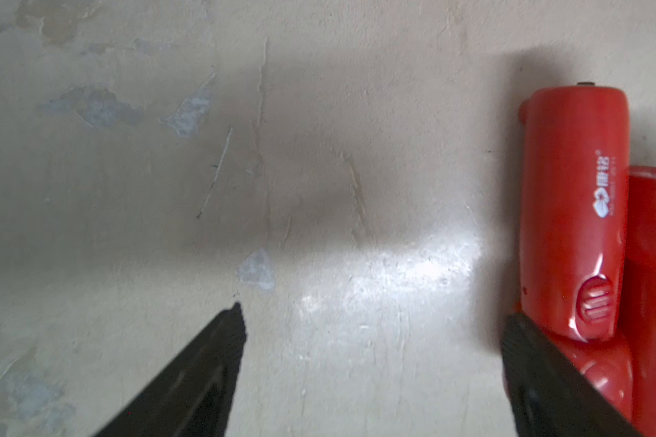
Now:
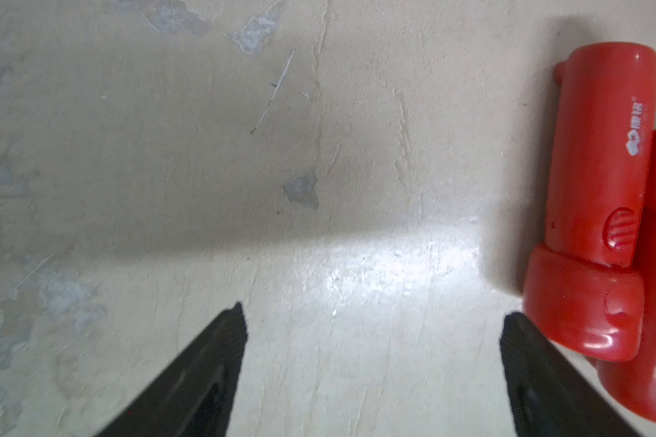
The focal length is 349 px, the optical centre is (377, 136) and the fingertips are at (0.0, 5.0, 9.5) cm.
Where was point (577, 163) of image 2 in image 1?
[543, 225]
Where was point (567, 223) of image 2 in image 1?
[538, 292]
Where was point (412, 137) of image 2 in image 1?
[367, 202]
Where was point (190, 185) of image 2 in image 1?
[142, 277]
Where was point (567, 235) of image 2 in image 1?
[539, 306]
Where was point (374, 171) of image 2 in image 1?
[330, 241]
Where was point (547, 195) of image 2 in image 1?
[520, 254]
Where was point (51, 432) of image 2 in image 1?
out of view
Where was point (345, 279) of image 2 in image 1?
[312, 356]
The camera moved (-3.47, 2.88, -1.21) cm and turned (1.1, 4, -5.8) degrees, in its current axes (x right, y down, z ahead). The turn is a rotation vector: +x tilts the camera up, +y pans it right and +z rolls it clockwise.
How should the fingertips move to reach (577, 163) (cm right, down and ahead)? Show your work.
In image 1: (543, 225)
Lens distortion: small
Corrected for the turn = (543, 225) rotated by (-1.1, -4, 5.8) degrees = (505, 244)
Disparity in y = 244 - 163 = 81 px
Pixels from centre = 244 - 136 = 108 px
Depth = (focal length * move down - pixels from centre * move ahead) / disparity = (349 * 2.88 - 108 * (-1.21)) / 81 = (1005.12 - (-130.68)) / 81 = 1135.8 / 81 = 14.0 cm
Right of the camera = (x - centre x) * depth / focal length = (577 - 377) * 14.0 / 349 = 8.0 cm
Down from the camera = (y - centre y) * depth / focal length = (163 - 136) * 14.0 / 349 = 1.1 cm
Offset = (right, down, depth) - fingertips = (8.0, 1.1, 14.0) - (0.0, 5.0, 9.5) = (8.0, -3.9, 4.5) cm
Between the fingers? no
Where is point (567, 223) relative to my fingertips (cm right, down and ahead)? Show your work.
In image 1: (538, 292)
Lens distortion: small
Corrected for the turn = (538, 292) rotated by (-1.1, -4, 5.8) degrees = (494, 310)
Disparity in y = 310 - 223 = 87 px
Pixels from centre = 310 - 136 = 174 px
Depth = (focal length * move down - pixels from centre * move ahead) / disparity = (349 * 2.88 - 174 * (-1.21)) / 87 = (1005.12 - (-210.54)) / 87 = 1215.66 / 87 = 14.0 cm
Right of the camera ≈ 7.7 cm
Down from the camera ≈ 3.3 cm
Offset = (right, down, depth) - fingertips = (7.7, 3.3, 14.0) - (0.0, 5.0, 9.5) = (7.7, -1.7, 4.5) cm
Between the fingers? no
